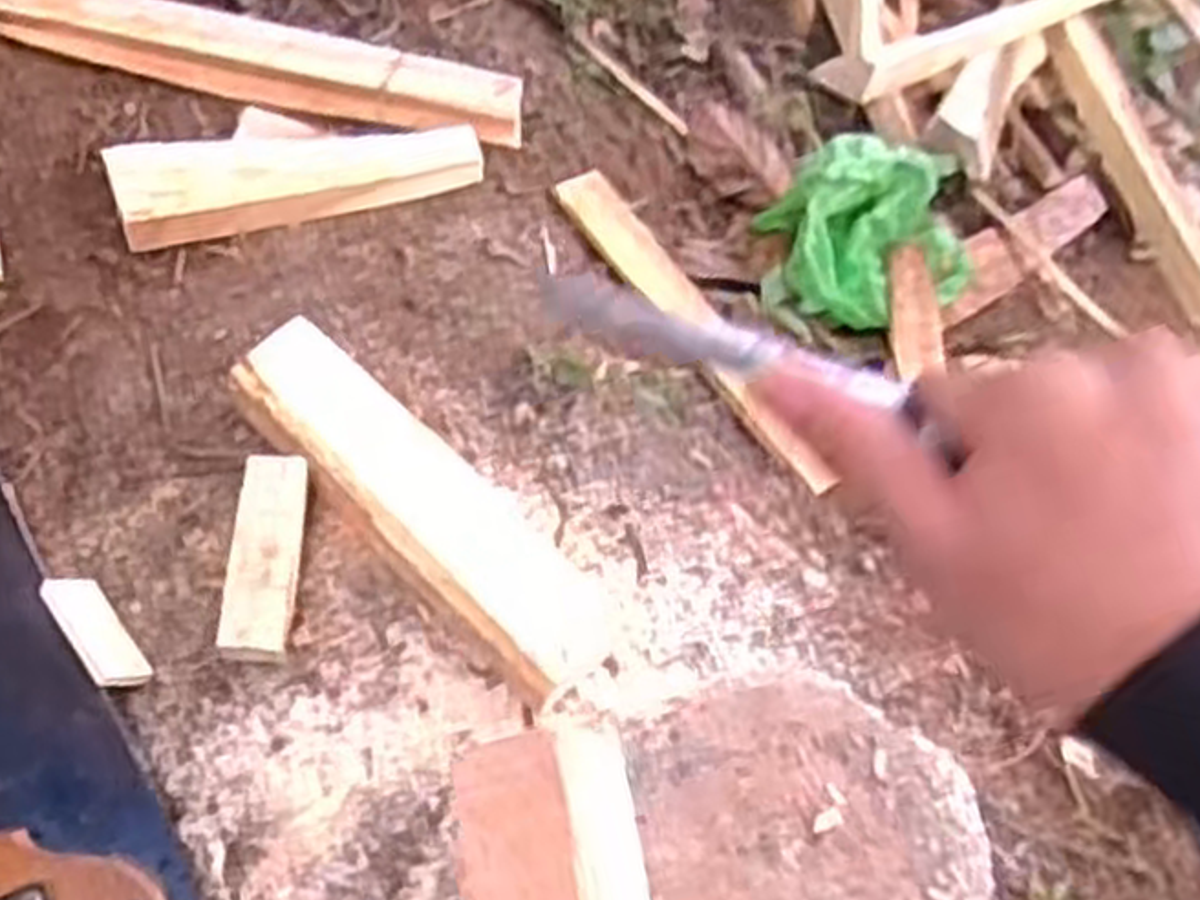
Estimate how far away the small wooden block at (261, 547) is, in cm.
80.0
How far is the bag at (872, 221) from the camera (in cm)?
110.3
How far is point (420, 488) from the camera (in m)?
0.792
